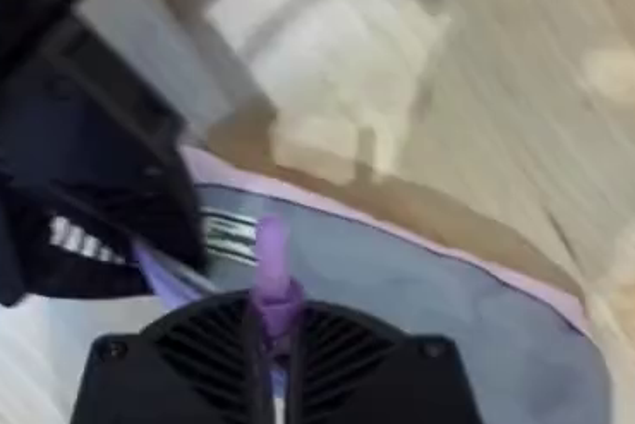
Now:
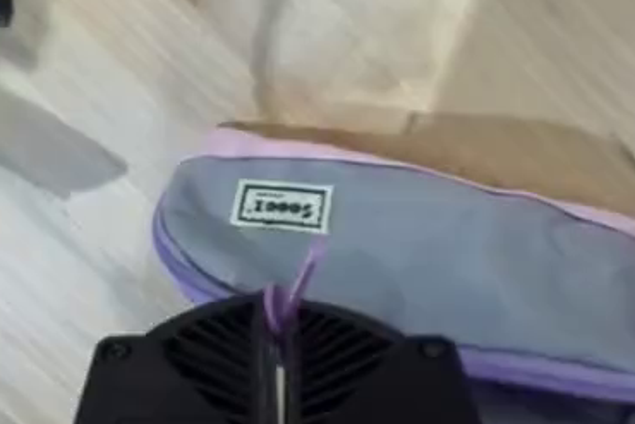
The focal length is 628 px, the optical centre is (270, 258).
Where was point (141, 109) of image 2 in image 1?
hidden
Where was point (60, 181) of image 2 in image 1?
hidden
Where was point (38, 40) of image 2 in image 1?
hidden
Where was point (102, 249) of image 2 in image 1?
hidden
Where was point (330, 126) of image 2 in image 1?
[293, 162]
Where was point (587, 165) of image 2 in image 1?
[521, 232]
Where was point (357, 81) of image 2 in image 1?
[325, 125]
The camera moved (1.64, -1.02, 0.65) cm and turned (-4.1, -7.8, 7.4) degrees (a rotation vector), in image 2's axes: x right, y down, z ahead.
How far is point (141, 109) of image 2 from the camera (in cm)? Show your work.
In image 1: hidden, so can't triangulate
Estimated depth ≈ 30.5 cm
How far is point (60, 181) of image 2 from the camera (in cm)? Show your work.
In image 1: hidden, so can't triangulate
Estimated depth ≈ 34.1 cm
